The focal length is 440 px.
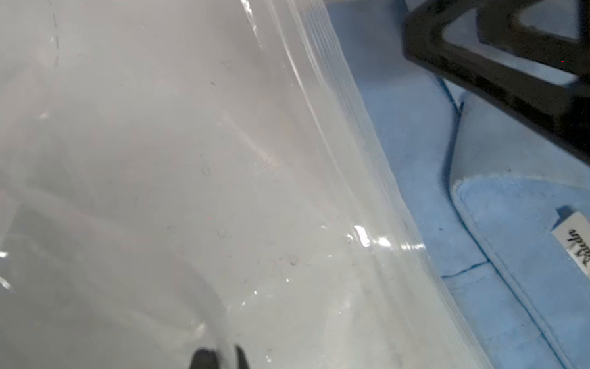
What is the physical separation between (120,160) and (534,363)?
0.584ft

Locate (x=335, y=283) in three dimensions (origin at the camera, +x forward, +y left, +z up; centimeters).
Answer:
(19.2, -1.4, -3.6)

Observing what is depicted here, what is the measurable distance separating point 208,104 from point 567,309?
162 millimetres

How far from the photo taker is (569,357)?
0.658 ft

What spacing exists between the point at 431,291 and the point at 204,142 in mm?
108

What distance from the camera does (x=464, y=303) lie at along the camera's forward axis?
20.0 centimetres

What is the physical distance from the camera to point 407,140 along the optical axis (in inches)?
8.05

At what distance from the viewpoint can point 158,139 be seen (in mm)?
182

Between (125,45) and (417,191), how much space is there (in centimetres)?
14.2

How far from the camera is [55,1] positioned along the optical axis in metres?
0.184

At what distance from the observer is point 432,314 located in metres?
0.198

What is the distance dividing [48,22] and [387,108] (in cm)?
16.0

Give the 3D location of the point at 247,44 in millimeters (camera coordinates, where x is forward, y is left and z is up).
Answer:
(207, 23, 64)

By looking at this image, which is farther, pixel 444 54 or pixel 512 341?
pixel 512 341

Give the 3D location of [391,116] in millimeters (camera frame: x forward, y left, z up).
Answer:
(205, -41, 30)

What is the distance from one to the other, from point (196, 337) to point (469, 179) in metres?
0.124

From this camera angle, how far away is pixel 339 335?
189mm

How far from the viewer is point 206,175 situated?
186mm

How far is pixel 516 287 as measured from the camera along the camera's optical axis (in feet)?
0.661
